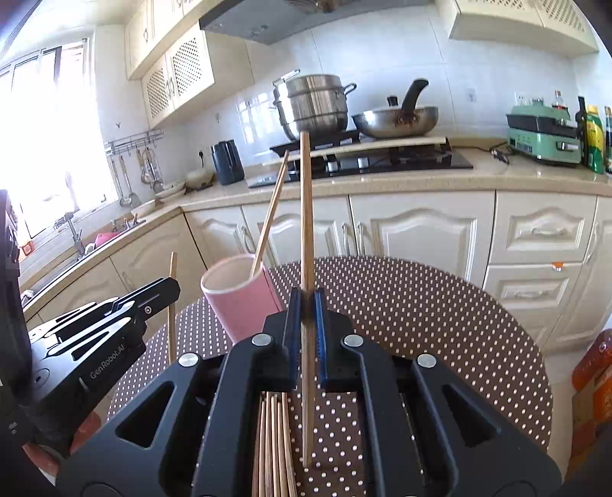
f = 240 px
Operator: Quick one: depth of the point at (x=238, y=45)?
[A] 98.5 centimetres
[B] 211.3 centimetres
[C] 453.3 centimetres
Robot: A
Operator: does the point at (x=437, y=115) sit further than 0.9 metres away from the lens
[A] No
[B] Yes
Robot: A
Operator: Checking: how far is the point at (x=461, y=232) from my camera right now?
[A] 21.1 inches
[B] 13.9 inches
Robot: A
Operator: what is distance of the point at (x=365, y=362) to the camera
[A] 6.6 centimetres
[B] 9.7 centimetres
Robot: A
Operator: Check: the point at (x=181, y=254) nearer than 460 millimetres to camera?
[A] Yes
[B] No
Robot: B
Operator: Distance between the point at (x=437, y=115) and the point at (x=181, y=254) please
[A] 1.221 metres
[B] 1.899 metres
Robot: A
